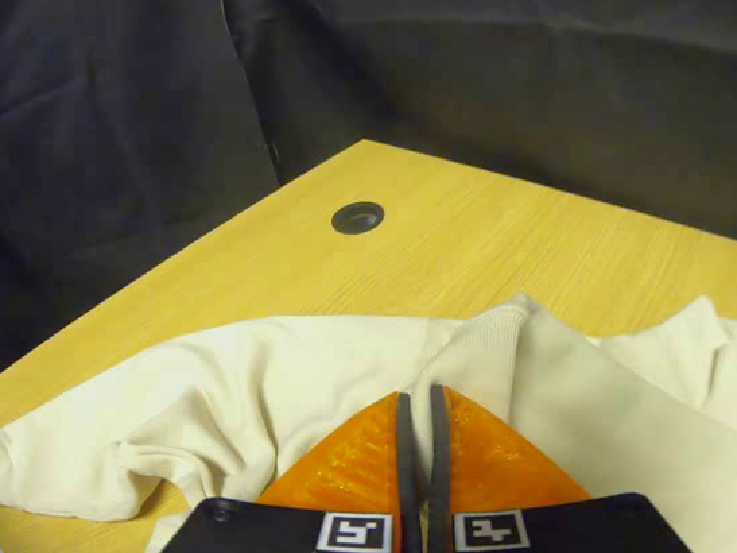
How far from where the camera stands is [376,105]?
513 millimetres

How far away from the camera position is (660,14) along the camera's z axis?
0.213m

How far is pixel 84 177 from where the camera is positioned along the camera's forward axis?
731 millimetres

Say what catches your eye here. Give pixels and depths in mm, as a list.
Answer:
- tabletop (500, 238): 371 mm
- cream garment (231, 401): 281 mm

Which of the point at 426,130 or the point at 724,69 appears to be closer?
the point at 724,69

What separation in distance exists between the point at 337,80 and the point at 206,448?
0.513 metres

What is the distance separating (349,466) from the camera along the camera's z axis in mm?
104

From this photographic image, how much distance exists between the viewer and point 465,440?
0.115 m

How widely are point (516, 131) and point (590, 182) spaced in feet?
0.318

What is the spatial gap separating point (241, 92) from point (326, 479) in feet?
2.439

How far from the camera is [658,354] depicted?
0.238 m

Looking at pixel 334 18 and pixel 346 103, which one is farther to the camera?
pixel 346 103

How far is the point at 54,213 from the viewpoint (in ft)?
2.410

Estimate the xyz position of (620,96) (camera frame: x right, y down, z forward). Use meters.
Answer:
(0.214, -0.168, 0.292)

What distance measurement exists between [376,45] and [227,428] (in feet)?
1.525

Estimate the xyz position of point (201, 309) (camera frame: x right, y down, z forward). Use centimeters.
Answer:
(-16.4, 4.1, 40.3)

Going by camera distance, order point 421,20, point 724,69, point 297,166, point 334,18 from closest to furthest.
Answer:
point 724,69 → point 421,20 → point 334,18 → point 297,166

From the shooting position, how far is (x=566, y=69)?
0.305 m
